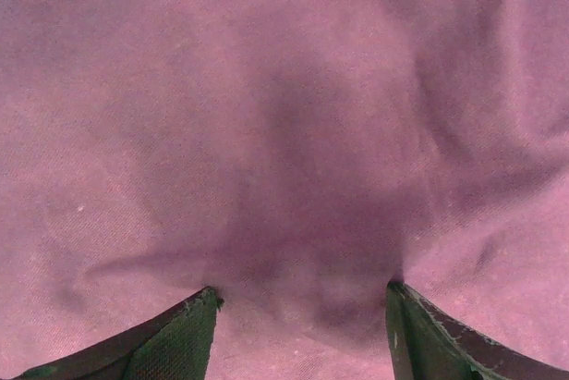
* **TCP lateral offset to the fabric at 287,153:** Left by 0.5 centimetres
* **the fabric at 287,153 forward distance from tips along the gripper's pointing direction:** 2.2 centimetres
